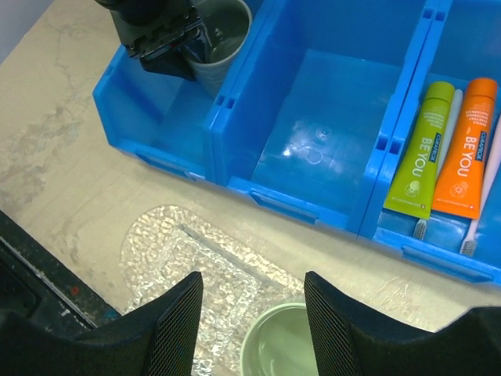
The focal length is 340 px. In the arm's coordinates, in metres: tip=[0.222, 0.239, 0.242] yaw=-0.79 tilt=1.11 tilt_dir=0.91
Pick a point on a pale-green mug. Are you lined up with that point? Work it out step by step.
Pale-green mug: at (277, 345)
Where the gripper would land if it went straight down: (306, 301)
Gap right in the picture ≈ -0.028 m
Gap up in the picture ≈ -0.041 m
Picture right, in the arm's axes = (cos(yaw), sin(yaw)) = (cos(-0.79), sin(-0.79)) = (0.704, -0.710)
Picture up, in the arm's axes = (-sin(yaw), cos(yaw)) = (0.710, 0.704)
Move = gap right × picture right + gap up × picture up = -0.028 × (0.704, -0.710) + (-0.041) × (0.710, 0.704) = (-0.049, -0.009) m
Goal = tip + move = (0.222, 0.239) + (-0.049, -0.009) = (0.173, 0.230) m
Length of the move = √((-0.049)² + (-0.009)²) = 0.050 m
Lined up (within 0.02 m)? 0.050 ≥ 0.02, so no
